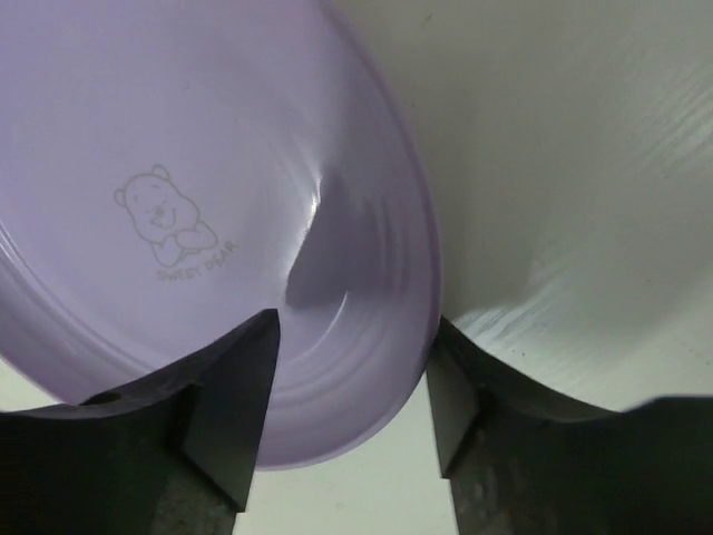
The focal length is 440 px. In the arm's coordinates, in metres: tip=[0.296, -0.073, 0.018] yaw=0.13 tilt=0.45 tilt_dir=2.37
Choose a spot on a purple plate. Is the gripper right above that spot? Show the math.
Purple plate: at (201, 190)
Where the gripper would land: (350, 317)
Offset right in the picture ≈ -0.050 m
Offset up in the picture ≈ 0.042 m
Picture right, in the arm's axes = (cos(yaw), sin(yaw)) = (cos(0.13), sin(0.13)) = (0.992, 0.130)
Picture up, in the arm's axes = (-sin(yaw), cos(yaw)) = (-0.130, 0.992)
Move = offset right × picture right + offset up × picture up = -0.050 × (0.992, 0.130) + 0.042 × (-0.130, 0.992) = (-0.055, 0.035) m
New position = tip + move = (0.296, -0.073) + (-0.055, 0.035) = (0.241, -0.038) m
Distance to move = √((-0.055)² + 0.035²) = 0.065 m
Lined up (within 0.02 m)? 0.065 ≥ 0.02, so no
